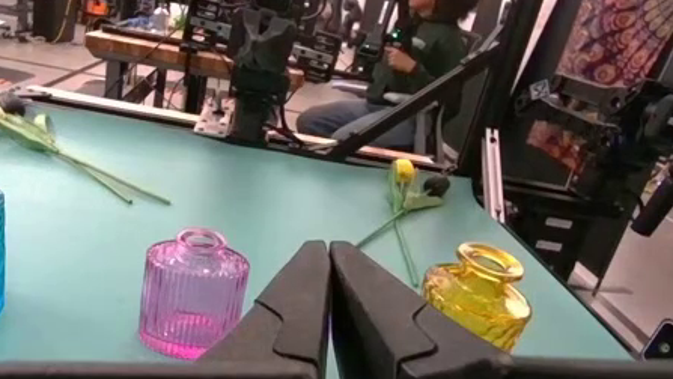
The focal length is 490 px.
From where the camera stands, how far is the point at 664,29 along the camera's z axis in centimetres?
244.1

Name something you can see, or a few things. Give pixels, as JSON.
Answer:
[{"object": "person", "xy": [429, 11]}]

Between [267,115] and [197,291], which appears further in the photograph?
[267,115]

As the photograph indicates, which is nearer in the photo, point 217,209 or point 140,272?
point 140,272

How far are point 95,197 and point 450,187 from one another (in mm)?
535

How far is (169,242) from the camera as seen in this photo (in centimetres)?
32.1

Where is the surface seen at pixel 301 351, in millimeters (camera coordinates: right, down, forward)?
(-4, 20, 60)

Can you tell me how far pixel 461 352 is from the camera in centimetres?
6.2

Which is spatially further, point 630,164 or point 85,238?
point 630,164

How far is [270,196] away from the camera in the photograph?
2.016 ft

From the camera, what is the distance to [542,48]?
3.27 meters

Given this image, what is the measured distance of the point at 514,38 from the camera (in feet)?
2.53

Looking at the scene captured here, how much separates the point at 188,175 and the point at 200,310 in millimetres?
329

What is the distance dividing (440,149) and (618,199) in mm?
305

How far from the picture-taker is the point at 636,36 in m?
2.58

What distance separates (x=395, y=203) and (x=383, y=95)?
1357 millimetres

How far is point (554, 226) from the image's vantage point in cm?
86.4

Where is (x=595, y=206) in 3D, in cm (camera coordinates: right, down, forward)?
(43.2, 2.9, 86.5)
